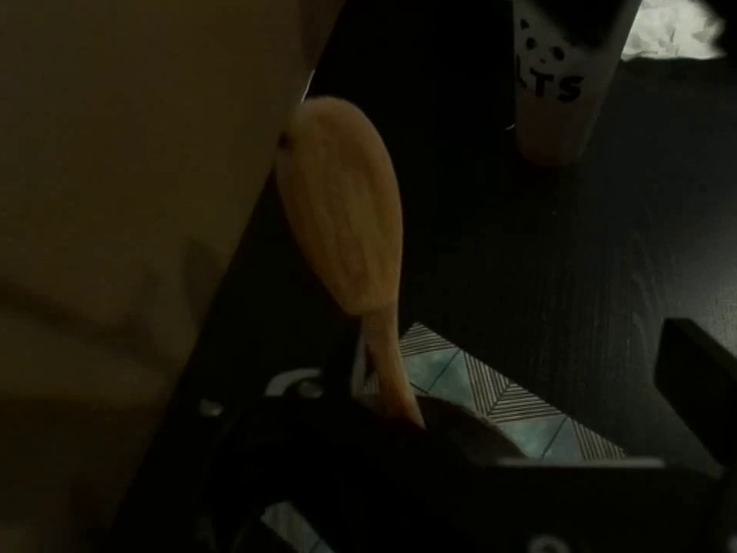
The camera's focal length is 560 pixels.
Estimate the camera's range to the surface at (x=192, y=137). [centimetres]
Approximately 41.1 cm
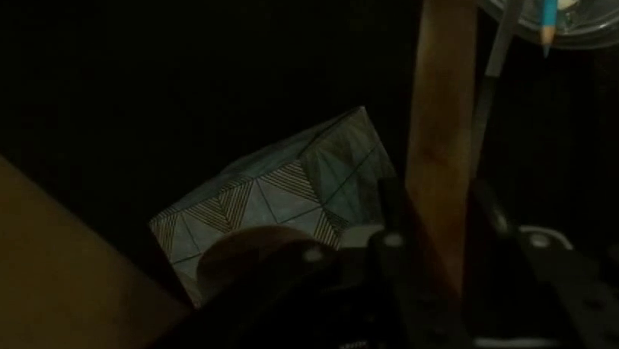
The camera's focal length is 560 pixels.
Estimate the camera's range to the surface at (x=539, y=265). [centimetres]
Approximately 11.6 cm
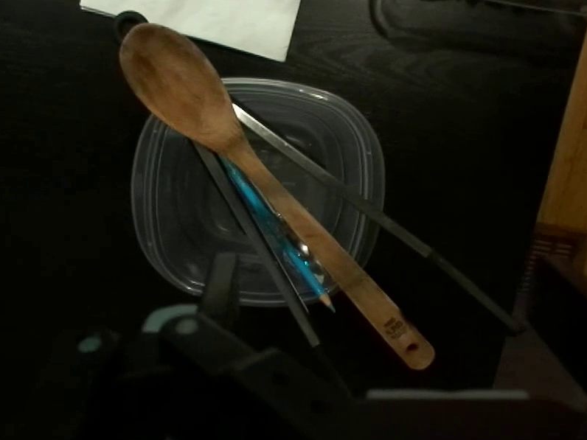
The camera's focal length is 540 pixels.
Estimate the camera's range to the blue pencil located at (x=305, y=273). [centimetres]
Approximately 38.8 cm
